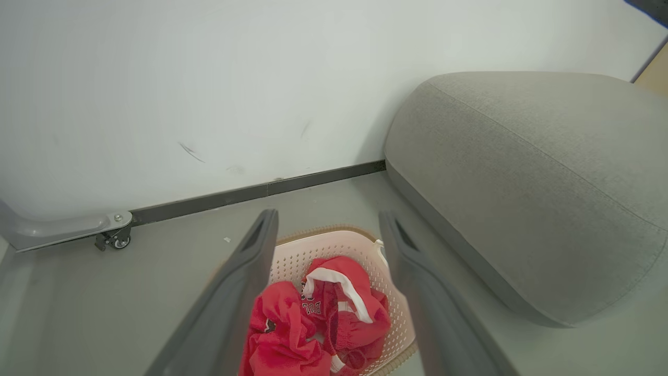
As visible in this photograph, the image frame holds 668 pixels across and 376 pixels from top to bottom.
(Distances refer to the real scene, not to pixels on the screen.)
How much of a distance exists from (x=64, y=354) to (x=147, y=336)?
0.13 metres

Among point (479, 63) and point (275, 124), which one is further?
point (479, 63)

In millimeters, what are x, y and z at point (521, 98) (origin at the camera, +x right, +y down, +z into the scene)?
(374, -166, 501)

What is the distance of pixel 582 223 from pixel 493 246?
6.08 inches

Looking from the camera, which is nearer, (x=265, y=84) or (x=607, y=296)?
(x=607, y=296)

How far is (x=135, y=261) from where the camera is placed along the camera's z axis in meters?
0.54

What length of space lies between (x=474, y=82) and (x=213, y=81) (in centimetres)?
55.0

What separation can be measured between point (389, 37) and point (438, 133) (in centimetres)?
24.4

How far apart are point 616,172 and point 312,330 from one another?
0.53 metres

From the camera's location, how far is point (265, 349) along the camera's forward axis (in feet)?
1.18

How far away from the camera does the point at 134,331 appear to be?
43.9 cm

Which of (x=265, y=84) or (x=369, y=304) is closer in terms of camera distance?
(x=369, y=304)

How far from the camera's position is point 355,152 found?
78.3 centimetres

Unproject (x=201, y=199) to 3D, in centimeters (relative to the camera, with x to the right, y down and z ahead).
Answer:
(-33.5, 4.6, 64.2)

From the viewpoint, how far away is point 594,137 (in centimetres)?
41.2

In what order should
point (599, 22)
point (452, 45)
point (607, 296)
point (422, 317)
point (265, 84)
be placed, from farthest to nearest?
point (599, 22) → point (452, 45) → point (265, 84) → point (607, 296) → point (422, 317)

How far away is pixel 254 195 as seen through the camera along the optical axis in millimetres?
711

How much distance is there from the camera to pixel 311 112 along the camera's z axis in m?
0.62

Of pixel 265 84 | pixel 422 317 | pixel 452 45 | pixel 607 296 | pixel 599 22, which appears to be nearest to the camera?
pixel 422 317

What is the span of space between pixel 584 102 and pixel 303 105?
0.60 m

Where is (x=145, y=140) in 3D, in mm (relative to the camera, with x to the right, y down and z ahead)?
(-371, -82, 492)

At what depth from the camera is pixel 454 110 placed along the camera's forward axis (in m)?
0.54

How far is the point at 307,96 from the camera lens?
0.59 metres
